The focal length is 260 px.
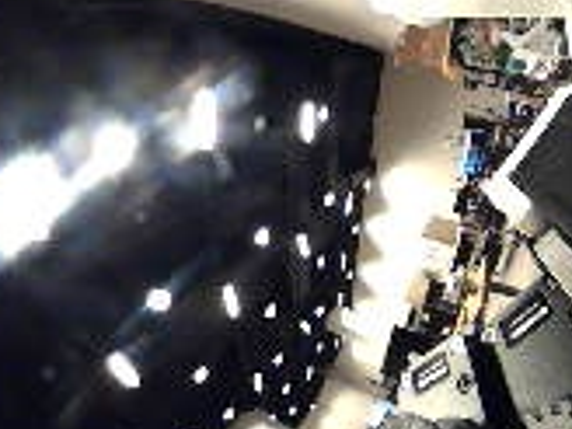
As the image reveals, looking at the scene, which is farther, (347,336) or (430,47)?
(347,336)

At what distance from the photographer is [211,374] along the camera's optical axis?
4291 millimetres

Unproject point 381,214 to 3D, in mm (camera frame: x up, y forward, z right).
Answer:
(-43, 5546, 2053)

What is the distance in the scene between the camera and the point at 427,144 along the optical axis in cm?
447.1

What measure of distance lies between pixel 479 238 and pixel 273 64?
14.274 ft

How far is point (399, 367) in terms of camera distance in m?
1.994

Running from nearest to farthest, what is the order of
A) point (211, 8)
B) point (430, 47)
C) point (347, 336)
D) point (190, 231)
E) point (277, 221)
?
point (430, 47) → point (211, 8) → point (190, 231) → point (277, 221) → point (347, 336)

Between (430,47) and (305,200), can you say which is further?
(305,200)

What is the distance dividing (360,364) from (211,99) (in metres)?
6.628

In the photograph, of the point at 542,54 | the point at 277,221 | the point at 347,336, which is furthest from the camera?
the point at 347,336

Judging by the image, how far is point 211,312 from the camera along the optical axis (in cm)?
404.5

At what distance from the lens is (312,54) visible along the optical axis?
145.81 inches

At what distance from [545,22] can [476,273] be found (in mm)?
2289

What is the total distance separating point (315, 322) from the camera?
20.359ft

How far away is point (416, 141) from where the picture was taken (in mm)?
4625

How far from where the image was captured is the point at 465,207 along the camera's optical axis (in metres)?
4.237

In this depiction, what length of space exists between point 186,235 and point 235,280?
1.168m

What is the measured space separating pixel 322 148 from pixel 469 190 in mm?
2930

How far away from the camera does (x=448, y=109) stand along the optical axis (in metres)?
4.002

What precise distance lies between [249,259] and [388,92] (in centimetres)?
427.9

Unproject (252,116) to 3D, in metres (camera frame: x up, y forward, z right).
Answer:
(1.277, 3.525, -0.499)

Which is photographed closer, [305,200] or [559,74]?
[559,74]

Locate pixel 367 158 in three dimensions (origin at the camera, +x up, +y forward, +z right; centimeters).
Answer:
(122.3, 558.4, 177.1)
